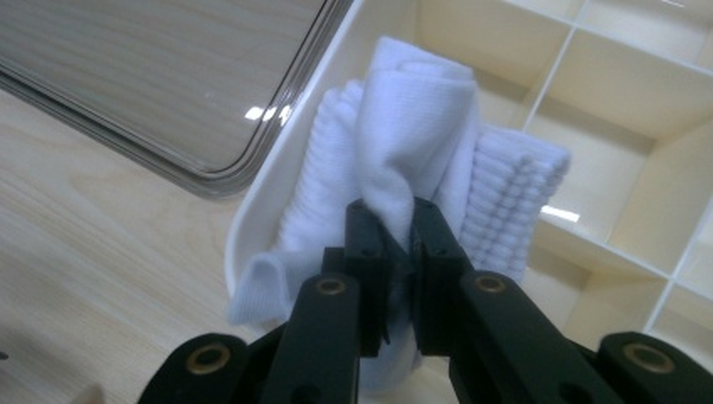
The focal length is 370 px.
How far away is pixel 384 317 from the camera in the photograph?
0.082 meters

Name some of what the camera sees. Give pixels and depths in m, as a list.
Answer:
- white box (589, 108): 0.161 m

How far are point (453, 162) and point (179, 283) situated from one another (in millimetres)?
156

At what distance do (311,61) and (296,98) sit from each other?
0.021 metres

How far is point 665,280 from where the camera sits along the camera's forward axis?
0.111m

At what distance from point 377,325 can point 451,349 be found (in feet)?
0.053

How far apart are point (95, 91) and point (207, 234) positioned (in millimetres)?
108

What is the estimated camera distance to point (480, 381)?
0.064m

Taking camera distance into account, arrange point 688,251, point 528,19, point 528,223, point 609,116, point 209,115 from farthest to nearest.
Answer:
point 209,115 → point 609,116 → point 528,19 → point 688,251 → point 528,223

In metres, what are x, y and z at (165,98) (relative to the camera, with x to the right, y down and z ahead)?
(-0.103, -0.056, 0.197)

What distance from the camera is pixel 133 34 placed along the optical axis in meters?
0.205

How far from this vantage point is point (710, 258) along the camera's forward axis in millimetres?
152

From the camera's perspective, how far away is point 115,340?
0.616ft

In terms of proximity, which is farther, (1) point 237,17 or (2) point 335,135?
(1) point 237,17

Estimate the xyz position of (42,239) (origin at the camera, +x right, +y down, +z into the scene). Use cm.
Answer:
(-17.3, 2.1, 20.0)

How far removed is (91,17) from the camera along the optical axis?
0.210 meters

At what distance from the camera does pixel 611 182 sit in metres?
0.160
